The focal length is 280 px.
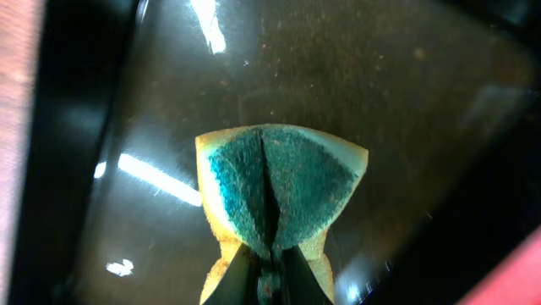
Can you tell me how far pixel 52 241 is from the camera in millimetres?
146

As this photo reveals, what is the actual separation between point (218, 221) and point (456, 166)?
11.8 centimetres

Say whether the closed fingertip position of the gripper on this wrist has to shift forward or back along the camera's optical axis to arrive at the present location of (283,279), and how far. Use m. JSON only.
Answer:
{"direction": "back", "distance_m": 0.026}

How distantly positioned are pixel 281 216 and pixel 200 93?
7.7 cm

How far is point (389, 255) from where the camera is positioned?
15.4 cm

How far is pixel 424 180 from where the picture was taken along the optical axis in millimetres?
137

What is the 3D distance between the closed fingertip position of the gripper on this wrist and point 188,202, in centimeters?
7.3

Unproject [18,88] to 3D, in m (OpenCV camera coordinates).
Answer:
(-0.127, -0.032, 0.137)

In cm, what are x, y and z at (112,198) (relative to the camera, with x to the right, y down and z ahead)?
(-9.0, 2.6, 15.5)

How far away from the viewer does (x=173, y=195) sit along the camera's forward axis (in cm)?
15.1

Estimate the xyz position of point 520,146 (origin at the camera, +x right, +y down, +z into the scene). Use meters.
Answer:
(0.108, -0.003, 0.118)

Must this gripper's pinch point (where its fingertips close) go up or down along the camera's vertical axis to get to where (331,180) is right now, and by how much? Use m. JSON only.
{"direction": "up", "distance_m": 0.025}

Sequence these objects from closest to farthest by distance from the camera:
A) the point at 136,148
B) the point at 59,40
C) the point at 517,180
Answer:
1. the point at 59,40
2. the point at 517,180
3. the point at 136,148

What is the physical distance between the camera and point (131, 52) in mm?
126

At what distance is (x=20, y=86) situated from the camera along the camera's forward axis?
0.447ft

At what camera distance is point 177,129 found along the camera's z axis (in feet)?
0.45

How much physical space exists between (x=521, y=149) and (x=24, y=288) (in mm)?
252

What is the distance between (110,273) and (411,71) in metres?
0.21

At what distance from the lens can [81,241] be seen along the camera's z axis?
0.548ft

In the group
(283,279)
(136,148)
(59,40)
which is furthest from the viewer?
(136,148)

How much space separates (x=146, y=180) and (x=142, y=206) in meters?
0.02

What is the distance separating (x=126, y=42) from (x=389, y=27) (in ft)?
0.38

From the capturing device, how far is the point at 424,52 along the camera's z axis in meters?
0.12

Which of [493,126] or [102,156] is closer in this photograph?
[493,126]

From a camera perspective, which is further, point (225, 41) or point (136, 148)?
point (136, 148)

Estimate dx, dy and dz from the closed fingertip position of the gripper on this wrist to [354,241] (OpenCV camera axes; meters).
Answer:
(0.048, 0.016, 0.058)

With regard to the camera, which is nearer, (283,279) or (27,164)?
(283,279)
